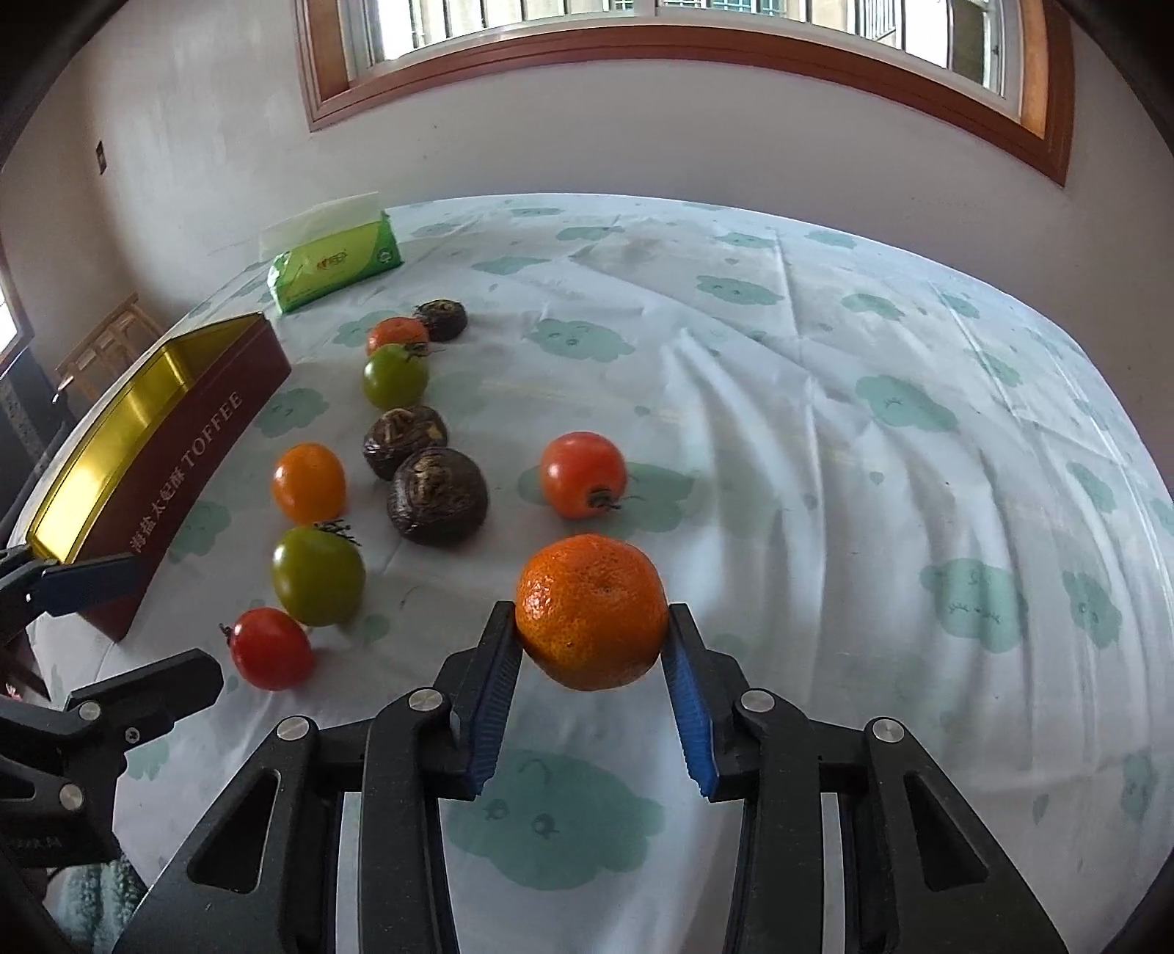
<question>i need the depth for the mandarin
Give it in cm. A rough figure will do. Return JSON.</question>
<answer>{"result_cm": 10}</answer>
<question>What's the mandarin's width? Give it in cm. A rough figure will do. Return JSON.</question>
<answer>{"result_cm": 4}</answer>
